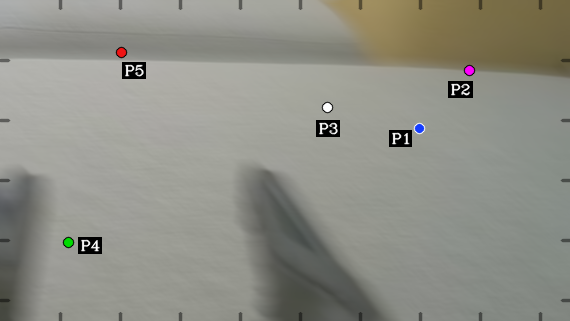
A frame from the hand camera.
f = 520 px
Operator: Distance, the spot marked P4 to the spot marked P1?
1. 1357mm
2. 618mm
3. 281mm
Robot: 3
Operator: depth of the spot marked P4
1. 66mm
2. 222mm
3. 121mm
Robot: 2
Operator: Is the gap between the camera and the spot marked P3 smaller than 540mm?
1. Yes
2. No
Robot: 1
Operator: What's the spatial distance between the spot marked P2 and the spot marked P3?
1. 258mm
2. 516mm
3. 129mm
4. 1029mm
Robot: 1
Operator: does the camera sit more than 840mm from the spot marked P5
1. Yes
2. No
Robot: 2
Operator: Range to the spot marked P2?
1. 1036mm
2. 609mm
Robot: 2
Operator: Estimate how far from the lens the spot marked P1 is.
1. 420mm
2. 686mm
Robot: 1
